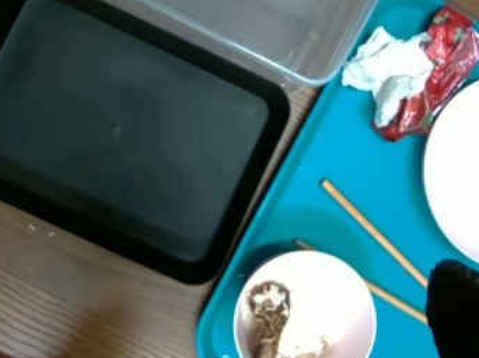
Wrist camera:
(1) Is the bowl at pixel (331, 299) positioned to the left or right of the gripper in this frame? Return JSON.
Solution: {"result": "right"}
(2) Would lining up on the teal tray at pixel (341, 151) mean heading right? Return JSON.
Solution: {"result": true}
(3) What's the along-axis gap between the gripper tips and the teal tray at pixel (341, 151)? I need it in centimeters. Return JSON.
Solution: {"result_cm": 30.3}
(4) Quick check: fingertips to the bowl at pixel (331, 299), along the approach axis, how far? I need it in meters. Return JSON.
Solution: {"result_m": 0.218}
